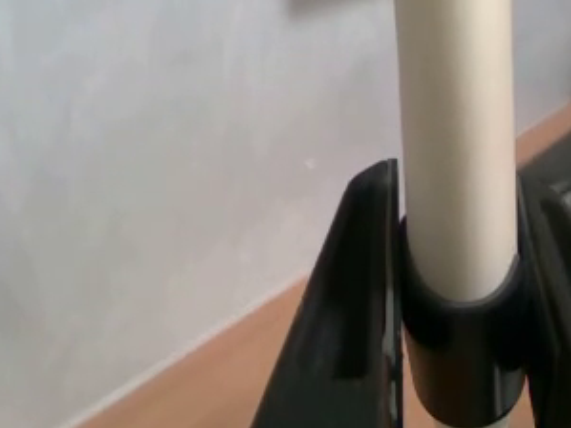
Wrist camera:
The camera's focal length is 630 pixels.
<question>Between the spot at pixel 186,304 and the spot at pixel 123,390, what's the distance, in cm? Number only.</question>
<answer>10.3</answer>
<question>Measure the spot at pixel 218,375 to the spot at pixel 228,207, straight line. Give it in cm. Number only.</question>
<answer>17.4</answer>
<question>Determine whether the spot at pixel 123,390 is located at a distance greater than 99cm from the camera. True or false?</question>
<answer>False</answer>
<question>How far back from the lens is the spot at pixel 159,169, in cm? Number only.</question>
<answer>61.8</answer>
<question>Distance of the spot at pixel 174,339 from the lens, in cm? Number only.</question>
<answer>68.6</answer>
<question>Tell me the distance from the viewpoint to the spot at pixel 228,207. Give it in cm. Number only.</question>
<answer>68.2</answer>
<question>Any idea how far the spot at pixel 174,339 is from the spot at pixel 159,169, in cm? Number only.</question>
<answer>18.7</answer>
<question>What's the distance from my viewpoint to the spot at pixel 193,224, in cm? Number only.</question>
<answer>66.1</answer>
